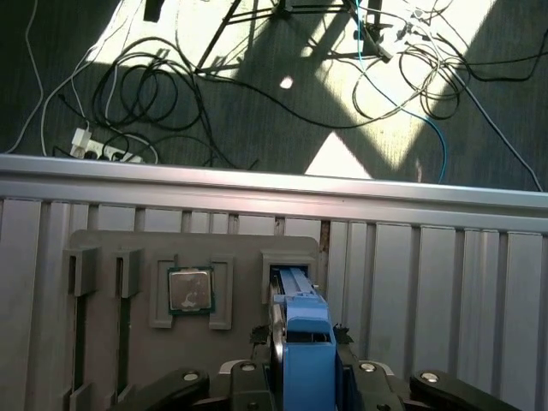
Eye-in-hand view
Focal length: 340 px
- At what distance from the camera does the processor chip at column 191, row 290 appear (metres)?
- approximately 0.268 metres
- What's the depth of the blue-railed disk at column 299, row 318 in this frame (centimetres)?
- approximately 13.2 centimetres
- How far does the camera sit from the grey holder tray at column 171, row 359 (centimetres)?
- approximately 27.8 centimetres
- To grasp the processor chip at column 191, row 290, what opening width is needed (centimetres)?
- approximately 3.5 centimetres
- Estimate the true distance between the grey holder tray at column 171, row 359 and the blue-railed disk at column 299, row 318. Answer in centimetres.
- approximately 19.1 centimetres
